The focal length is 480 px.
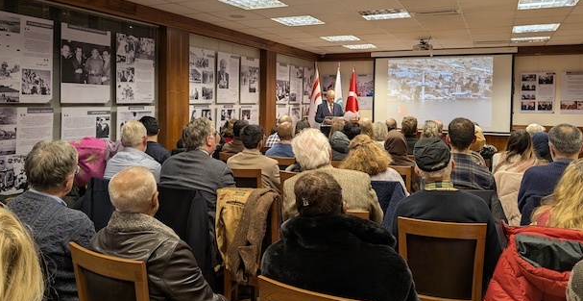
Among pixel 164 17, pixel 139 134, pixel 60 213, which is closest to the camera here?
pixel 60 213

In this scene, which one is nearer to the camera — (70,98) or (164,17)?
(70,98)

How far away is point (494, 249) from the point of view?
231 cm

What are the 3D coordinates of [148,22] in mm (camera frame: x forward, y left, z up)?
(6699, 1994, 1781)

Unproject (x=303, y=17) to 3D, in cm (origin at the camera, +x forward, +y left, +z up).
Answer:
(720, -17, 199)

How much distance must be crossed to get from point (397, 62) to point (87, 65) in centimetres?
792

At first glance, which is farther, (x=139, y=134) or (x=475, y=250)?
(x=139, y=134)

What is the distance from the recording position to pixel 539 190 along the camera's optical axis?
306 cm

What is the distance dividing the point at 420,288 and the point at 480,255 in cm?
34

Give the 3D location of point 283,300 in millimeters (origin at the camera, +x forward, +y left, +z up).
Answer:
(1501, 24, -468)

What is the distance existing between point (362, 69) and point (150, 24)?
674cm

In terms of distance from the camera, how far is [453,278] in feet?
7.62

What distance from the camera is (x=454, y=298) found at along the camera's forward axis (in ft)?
7.67

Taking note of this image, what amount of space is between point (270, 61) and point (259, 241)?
7508 mm

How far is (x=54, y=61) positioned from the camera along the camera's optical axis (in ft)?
17.8

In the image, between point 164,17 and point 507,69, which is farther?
point 507,69

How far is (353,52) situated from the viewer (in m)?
12.0

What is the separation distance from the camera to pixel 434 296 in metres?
2.35

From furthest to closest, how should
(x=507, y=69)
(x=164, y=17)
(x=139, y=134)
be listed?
(x=507, y=69)
(x=164, y=17)
(x=139, y=134)

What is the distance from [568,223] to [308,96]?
418 inches

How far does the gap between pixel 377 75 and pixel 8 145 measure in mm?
8966

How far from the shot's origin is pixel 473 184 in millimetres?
3240

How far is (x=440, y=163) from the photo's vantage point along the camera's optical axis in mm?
2496
